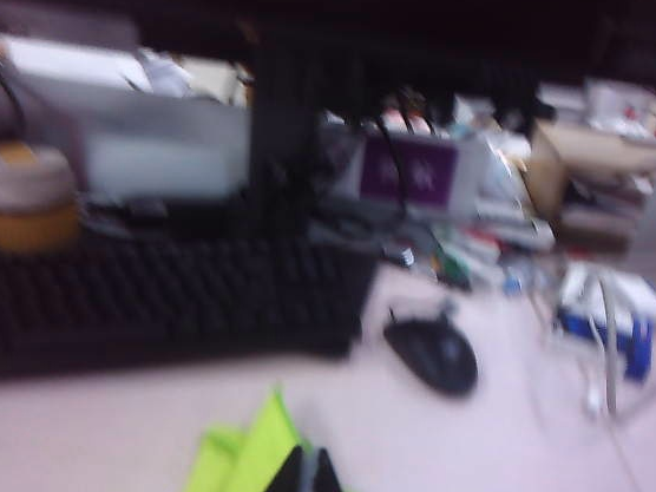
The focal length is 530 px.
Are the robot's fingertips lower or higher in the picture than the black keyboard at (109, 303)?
Lower.

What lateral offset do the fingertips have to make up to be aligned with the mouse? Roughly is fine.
Right 3 in.

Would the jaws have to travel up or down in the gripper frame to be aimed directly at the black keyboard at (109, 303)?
Down.

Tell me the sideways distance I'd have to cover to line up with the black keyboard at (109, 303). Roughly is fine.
Left 8 in.

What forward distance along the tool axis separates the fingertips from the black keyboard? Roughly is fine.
12 in.

